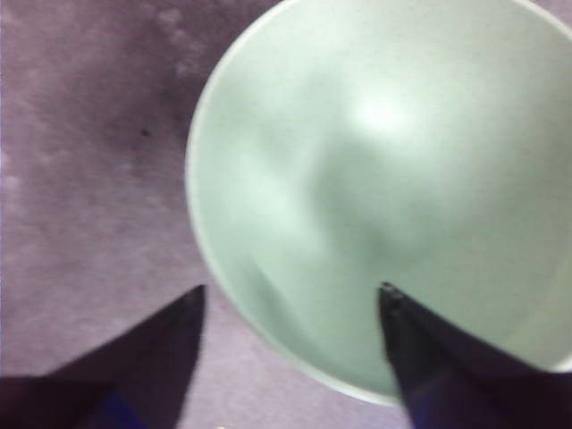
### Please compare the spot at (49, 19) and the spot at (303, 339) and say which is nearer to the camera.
spot at (303, 339)

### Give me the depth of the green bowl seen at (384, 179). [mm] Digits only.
219

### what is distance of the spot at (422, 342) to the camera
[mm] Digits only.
99

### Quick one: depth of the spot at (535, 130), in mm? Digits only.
172

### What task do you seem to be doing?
Reaching for a bowl

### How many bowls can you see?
You can see one bowl.

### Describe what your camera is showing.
A pale green, glossy bowl that looks empty sits on a mottled, purplish-grey surface and runs past the right edge of the view. Two dark, blurry gripper fingers reach up from the bottom, one of them overlapping the bowl's rim.

